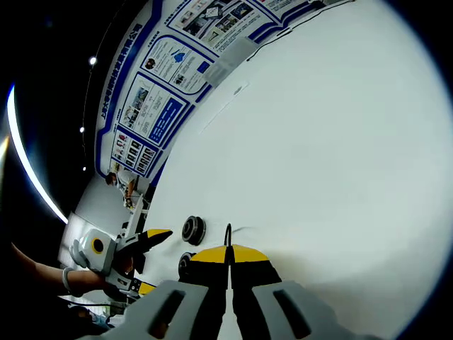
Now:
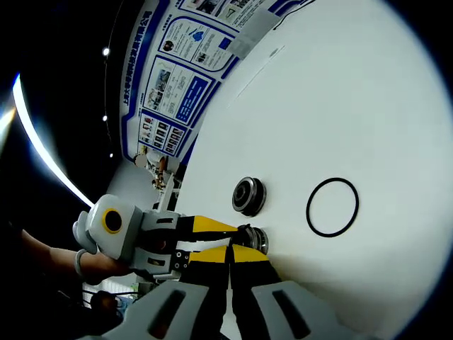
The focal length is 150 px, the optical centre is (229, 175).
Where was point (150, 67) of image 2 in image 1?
[130, 83]
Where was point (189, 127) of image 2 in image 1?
[160, 148]
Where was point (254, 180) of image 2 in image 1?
[196, 218]
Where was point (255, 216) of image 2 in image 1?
[198, 245]
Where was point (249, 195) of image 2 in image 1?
[192, 230]
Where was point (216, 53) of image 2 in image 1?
[193, 76]
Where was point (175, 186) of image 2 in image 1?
[144, 207]
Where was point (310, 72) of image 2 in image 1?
[256, 122]
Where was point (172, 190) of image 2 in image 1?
[141, 211]
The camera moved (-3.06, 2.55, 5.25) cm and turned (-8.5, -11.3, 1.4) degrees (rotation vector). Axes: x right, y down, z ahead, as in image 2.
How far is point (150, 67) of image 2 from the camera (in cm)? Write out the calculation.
Match in image 1: (130, 83)
Lens distortion: too large to triangulate
Depth by eye: about 170.3 cm
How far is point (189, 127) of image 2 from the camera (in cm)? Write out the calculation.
Match in image 1: (160, 148)
Lens distortion: too large to triangulate
Depth by eye: about 283.9 cm
